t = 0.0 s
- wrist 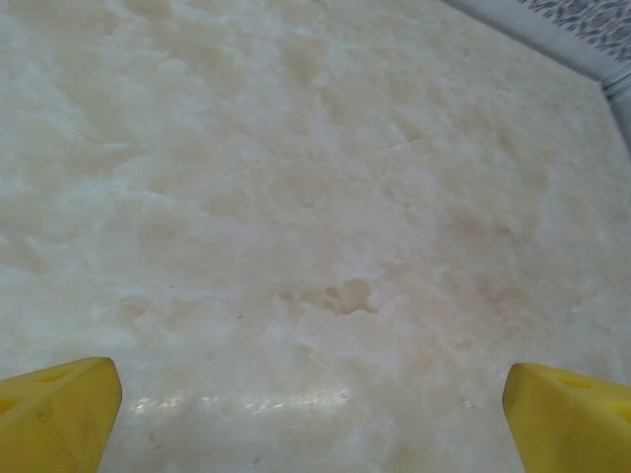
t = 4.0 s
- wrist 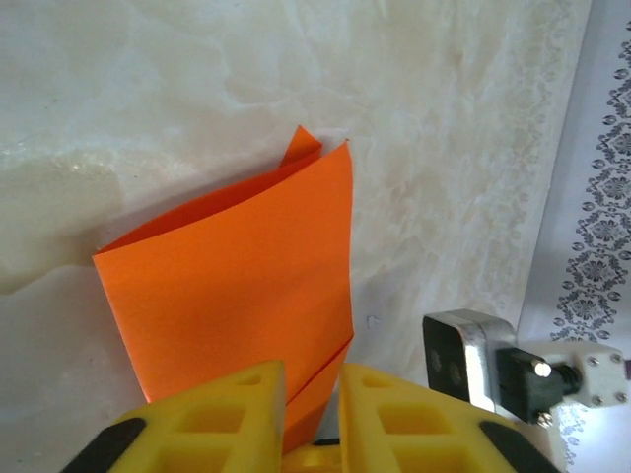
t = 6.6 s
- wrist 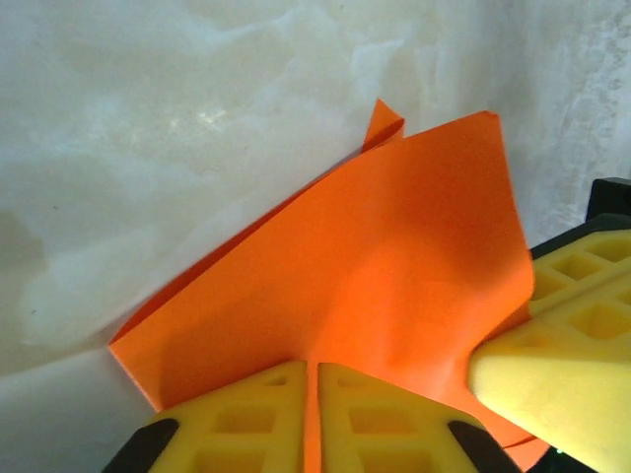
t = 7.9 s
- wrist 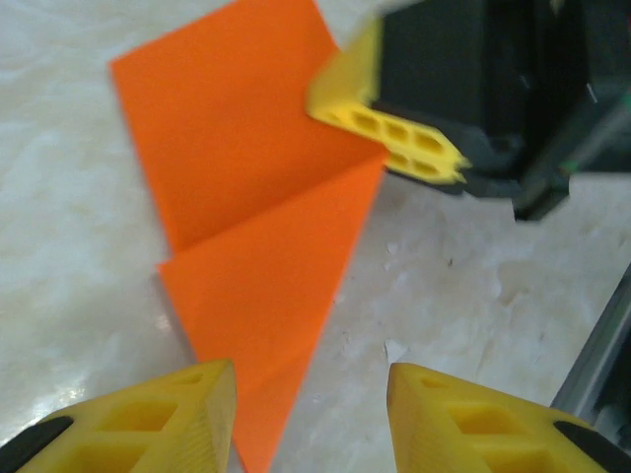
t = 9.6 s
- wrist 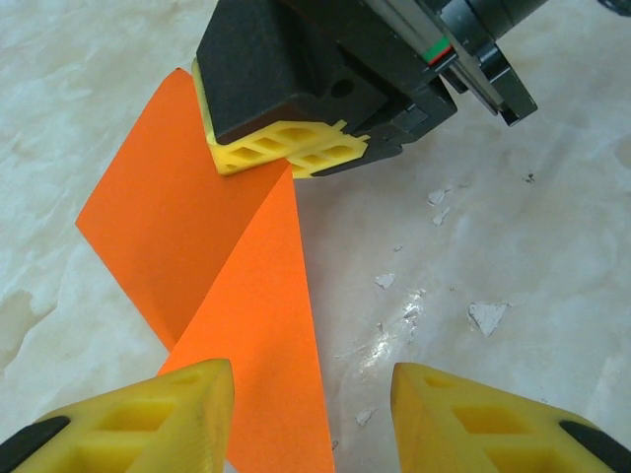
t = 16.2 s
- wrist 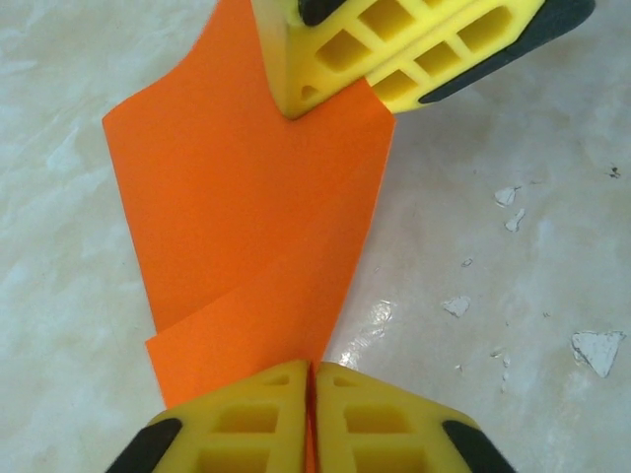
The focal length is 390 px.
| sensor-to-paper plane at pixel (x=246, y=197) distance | 0.120 m. |
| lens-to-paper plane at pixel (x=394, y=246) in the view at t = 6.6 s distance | 0.096 m. |
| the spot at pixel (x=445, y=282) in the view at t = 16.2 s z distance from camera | 0.128 m. |
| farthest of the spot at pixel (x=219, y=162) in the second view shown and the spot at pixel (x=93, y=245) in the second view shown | The spot at pixel (x=219, y=162) in the second view shown. |
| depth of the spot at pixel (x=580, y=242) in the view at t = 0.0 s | 0.472 m. |
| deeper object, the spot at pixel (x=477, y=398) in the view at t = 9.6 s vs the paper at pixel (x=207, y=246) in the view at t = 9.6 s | The paper at pixel (x=207, y=246) in the view at t = 9.6 s. |
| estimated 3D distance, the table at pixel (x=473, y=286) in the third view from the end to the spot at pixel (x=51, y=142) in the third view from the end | 0.239 m. |
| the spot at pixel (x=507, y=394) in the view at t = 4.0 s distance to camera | 0.142 m. |
